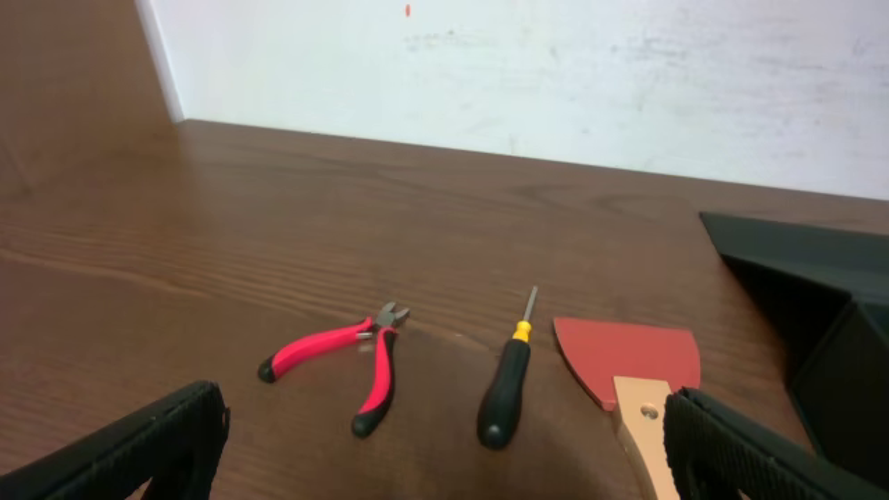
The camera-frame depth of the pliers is 0.309 metres.
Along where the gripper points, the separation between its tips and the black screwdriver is 0.127 metres.
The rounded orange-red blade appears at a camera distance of 0.305 metres.
